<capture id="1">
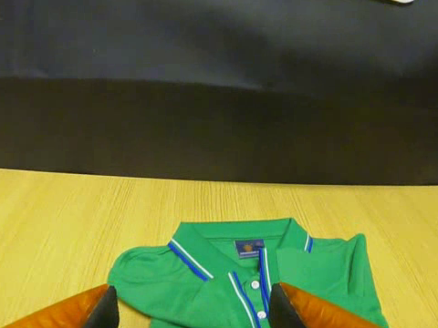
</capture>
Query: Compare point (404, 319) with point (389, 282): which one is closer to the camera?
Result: Point (404, 319)
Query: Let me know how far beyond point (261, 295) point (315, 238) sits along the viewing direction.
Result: 10.0 cm
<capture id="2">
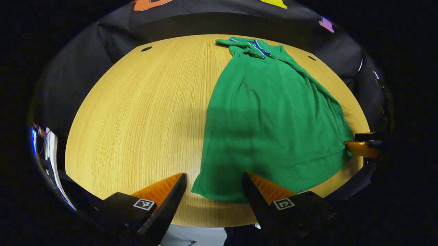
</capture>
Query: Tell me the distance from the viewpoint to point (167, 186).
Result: 9.4 cm
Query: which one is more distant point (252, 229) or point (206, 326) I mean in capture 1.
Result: Point (252, 229)
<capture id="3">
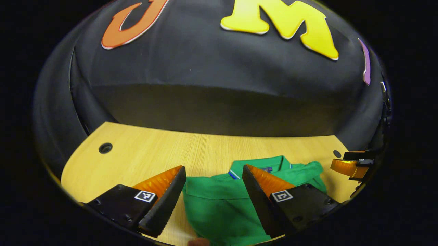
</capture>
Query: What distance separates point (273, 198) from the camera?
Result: 6.5 cm
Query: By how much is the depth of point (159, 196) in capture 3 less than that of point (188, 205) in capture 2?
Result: 4.9 cm
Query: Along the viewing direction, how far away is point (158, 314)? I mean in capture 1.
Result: 24.9 cm
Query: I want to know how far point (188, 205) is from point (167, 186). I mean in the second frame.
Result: 7.0 cm
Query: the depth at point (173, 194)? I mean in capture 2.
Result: 8.5 cm
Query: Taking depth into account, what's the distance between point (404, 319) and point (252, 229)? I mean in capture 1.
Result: 24.5 cm
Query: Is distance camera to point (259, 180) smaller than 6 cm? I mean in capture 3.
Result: No
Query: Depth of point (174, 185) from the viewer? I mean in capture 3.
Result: 9.8 cm
